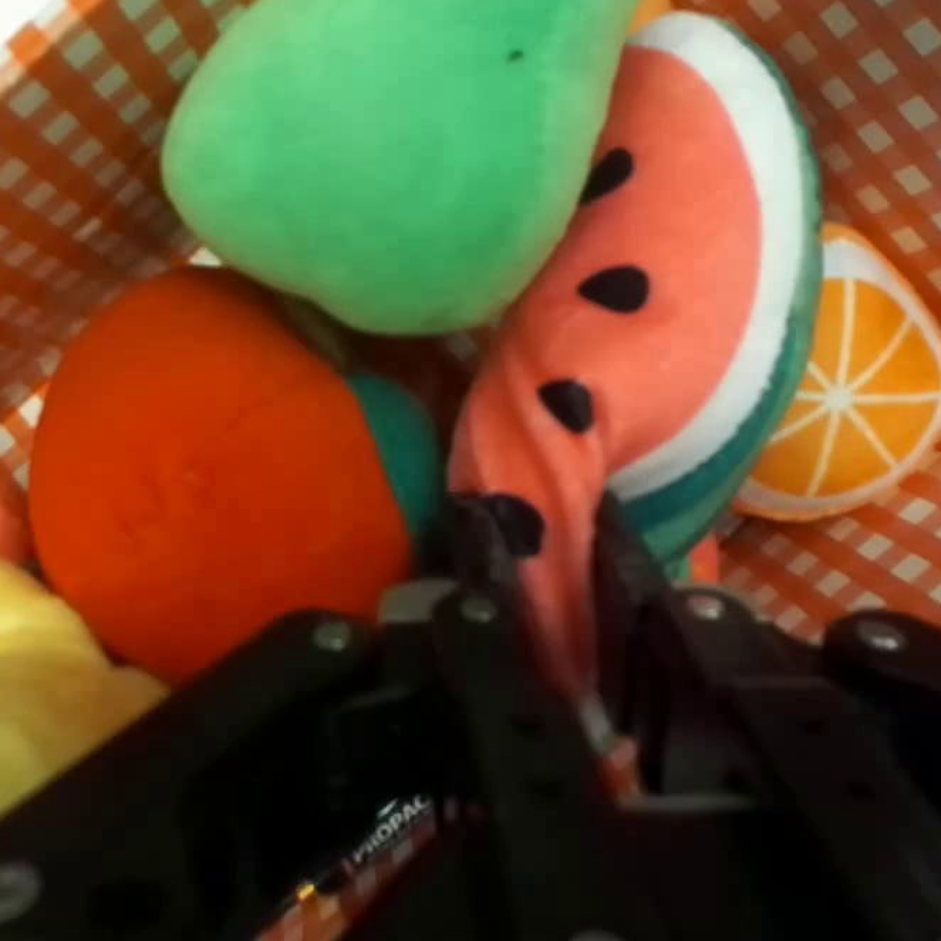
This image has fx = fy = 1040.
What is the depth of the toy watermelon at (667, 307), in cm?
16.5
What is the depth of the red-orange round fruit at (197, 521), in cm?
17.8
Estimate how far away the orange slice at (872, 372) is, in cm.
20.2
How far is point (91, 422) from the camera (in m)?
0.175
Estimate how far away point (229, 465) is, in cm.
16.7
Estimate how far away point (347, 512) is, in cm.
16.9
